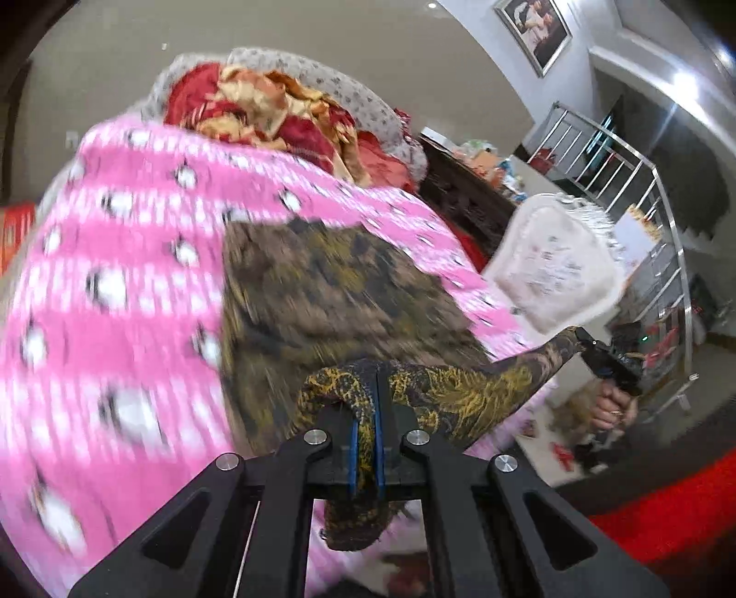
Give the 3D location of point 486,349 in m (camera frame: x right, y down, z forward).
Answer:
(0.242, 0.085, 0.539)

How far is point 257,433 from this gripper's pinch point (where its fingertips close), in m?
0.139

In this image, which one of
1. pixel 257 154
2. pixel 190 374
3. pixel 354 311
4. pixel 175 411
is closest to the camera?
pixel 175 411

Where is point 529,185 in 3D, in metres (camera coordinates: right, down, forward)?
(1.281, -0.971, 1.834)

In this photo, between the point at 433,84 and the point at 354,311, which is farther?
the point at 433,84

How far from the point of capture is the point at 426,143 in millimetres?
1479

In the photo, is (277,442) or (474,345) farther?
(474,345)

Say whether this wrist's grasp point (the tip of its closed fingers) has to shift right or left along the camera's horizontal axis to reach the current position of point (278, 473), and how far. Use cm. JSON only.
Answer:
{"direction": "left", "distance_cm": 2.4}

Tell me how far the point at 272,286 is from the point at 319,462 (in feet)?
0.930

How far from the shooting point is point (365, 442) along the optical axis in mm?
86

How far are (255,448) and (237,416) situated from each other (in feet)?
0.104

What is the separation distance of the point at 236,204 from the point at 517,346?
2.183 feet

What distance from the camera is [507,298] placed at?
3.056 feet

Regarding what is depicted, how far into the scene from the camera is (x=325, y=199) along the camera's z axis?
0.518 metres

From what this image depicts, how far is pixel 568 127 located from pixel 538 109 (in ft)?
1.084

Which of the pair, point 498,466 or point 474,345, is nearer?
point 498,466

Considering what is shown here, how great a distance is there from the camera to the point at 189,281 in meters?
0.266

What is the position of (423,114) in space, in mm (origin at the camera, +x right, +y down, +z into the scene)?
(332, -1169, 1398)

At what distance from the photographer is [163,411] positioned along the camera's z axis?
0.550 feet

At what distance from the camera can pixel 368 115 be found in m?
1.026

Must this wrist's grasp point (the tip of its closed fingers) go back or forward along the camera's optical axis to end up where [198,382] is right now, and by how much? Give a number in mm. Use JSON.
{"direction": "forward", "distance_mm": 76}

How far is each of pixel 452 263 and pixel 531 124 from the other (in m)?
2.184

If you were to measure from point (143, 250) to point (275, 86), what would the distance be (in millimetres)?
741

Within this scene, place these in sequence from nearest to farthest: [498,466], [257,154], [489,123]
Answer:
[498,466], [257,154], [489,123]

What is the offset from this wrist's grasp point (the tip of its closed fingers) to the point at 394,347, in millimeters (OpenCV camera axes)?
(35, 18, 244)

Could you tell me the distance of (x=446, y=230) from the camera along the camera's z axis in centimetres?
86.1

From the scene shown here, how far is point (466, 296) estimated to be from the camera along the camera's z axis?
651 millimetres
